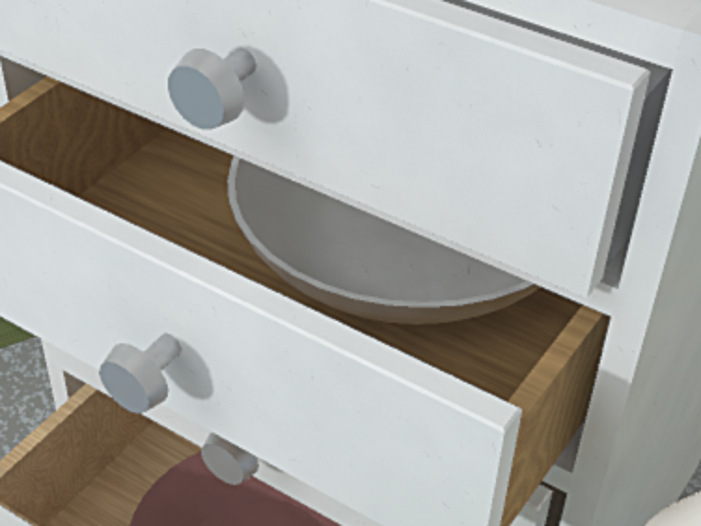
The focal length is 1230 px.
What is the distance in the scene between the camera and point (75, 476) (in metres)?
0.688

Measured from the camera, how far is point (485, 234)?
16.39 inches

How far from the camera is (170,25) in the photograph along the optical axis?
44.6cm

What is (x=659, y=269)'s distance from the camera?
39.9 centimetres

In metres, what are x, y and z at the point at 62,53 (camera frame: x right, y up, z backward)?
(-0.115, 0.083, -0.490)

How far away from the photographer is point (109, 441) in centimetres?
70.5

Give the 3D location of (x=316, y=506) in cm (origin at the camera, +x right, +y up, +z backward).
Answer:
(-1.6, -11.5, -57.5)

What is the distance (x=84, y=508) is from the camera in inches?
27.20

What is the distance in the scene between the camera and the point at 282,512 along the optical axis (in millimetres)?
689

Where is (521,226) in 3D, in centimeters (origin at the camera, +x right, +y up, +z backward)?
(5.5, 1.2, -40.6)

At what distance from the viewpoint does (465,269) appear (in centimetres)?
55.5

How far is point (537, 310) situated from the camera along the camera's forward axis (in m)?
0.542
